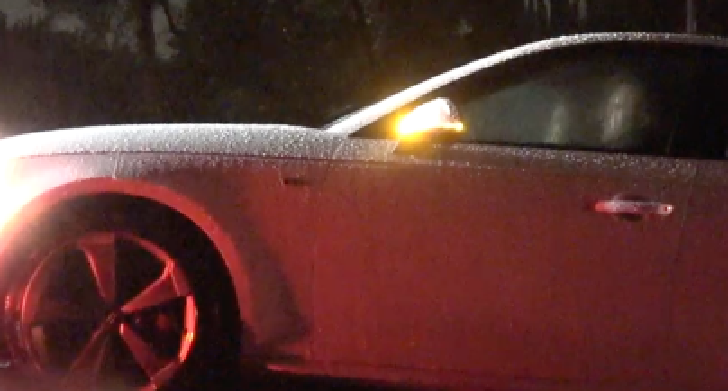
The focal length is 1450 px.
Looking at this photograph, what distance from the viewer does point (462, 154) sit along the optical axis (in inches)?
200

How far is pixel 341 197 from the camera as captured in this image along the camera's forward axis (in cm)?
508

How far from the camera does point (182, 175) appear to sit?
5.18 metres

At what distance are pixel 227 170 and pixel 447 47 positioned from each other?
18.2m

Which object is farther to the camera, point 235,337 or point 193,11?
point 193,11

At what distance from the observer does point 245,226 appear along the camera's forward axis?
16.8ft

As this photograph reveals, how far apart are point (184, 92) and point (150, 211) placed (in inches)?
805

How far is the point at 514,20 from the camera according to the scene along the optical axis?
2402cm

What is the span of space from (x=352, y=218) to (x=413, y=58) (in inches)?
717

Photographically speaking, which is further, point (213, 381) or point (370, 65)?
point (370, 65)

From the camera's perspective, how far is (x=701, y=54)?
524cm

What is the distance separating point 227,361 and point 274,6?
19.0 metres

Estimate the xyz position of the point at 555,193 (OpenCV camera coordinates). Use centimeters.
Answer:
(66, -1, 494)

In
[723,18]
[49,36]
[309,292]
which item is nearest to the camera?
[309,292]

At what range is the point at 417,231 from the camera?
16.5ft

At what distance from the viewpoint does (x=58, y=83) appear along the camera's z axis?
79.0ft

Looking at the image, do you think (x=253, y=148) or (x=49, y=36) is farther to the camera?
(x=49, y=36)

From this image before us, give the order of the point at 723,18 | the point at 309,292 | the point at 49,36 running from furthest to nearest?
1. the point at 49,36
2. the point at 723,18
3. the point at 309,292

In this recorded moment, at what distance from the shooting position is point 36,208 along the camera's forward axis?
530 cm

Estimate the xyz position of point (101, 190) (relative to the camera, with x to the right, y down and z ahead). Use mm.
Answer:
(-934, -18, 5249)

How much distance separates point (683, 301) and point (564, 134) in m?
0.96

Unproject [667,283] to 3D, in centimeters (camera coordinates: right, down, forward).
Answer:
(103, 30, 487)

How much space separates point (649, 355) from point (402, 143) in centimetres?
114
